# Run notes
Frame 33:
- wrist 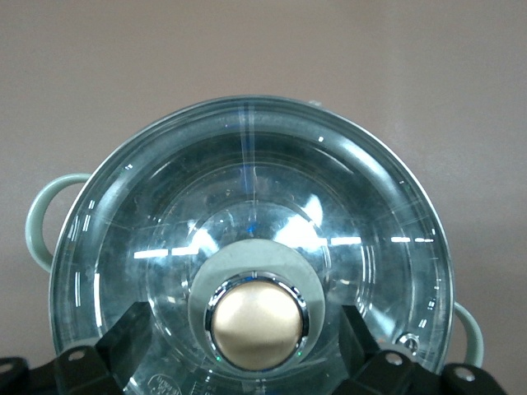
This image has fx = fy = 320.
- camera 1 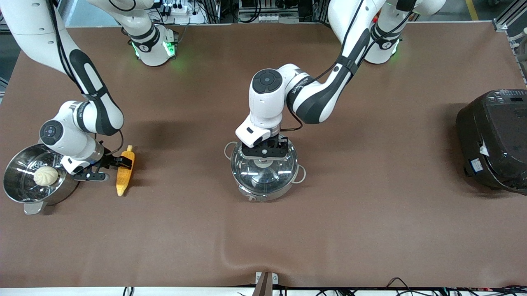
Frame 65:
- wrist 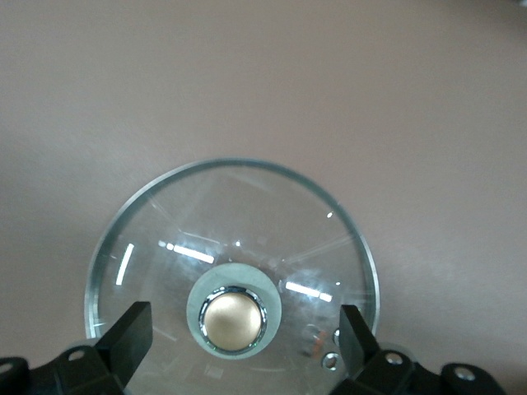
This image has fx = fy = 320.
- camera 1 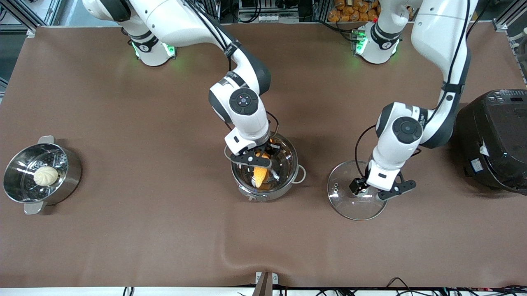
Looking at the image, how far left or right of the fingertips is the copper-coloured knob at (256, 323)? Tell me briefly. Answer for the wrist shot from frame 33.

Estimate: 0.7 cm right.

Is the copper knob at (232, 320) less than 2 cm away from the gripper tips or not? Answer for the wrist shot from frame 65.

nope

